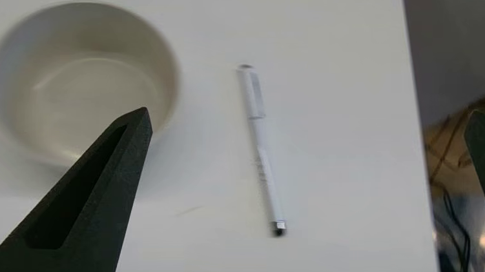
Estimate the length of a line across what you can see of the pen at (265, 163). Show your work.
Real size ≈ 14.3 cm
Edge pixels: (246, 64), (280, 235)
Size in pixels = √((280 − 246)² + (235 − 64)²) = 174 px
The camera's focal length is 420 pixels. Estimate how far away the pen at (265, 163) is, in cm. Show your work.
Distance from the camera = focal length × real size ÷ size in pixels = 420 × 14.3 ÷ 174 = 34.5 cm
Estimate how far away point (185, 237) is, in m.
0.287
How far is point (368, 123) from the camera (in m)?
0.365
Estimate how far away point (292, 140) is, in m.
0.338
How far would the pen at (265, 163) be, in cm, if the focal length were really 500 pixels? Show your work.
Distance from the camera = focal length × real size ÷ size in pixels = 500 × 14.3 ÷ 174 = 41.1 cm
